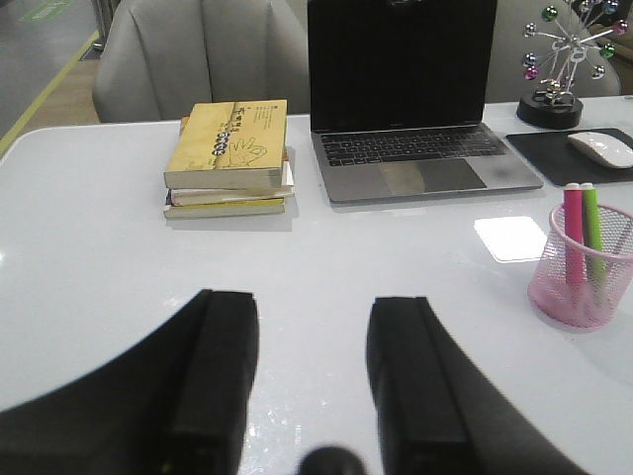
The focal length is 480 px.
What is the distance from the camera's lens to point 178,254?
56.8 cm

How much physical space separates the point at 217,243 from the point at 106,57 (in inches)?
23.70

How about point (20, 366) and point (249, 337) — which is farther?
point (20, 366)

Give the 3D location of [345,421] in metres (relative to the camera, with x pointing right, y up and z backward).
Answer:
(0.023, -0.168, -0.400)

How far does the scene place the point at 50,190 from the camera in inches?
26.57

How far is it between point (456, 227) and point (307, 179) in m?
0.22

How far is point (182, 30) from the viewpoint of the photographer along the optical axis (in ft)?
3.43

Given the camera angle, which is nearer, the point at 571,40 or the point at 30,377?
the point at 30,377

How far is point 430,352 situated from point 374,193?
22.47 inches

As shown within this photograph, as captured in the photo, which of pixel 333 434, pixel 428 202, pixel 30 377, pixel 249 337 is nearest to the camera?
pixel 249 337

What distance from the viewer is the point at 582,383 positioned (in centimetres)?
43.2

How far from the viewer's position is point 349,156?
0.74m

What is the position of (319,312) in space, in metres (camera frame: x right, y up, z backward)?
(0.003, -0.099, -0.496)

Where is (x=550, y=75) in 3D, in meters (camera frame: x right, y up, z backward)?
(0.418, 0.251, -0.878)

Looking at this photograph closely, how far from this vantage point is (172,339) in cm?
9.1

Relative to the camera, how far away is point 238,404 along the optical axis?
8.1cm

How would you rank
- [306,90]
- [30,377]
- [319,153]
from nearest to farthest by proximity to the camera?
[30,377] → [319,153] → [306,90]

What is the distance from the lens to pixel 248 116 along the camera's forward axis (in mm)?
722

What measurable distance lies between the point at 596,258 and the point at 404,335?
1.317 feet

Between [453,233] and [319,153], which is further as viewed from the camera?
[319,153]

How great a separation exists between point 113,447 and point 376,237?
54.5 cm

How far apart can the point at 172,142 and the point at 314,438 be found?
555 millimetres

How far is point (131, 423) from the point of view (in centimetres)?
6.5
